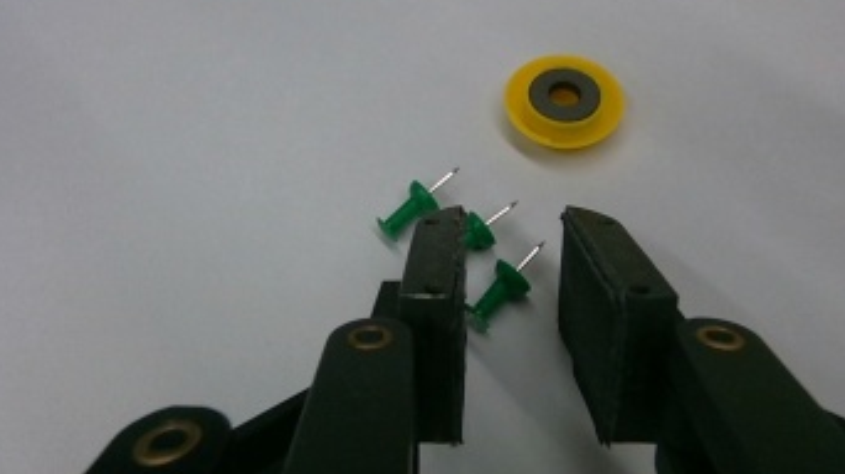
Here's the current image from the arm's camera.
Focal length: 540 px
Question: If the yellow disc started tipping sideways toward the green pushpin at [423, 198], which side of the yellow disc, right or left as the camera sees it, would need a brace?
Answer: left

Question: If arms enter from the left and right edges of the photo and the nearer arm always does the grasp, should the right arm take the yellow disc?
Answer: yes

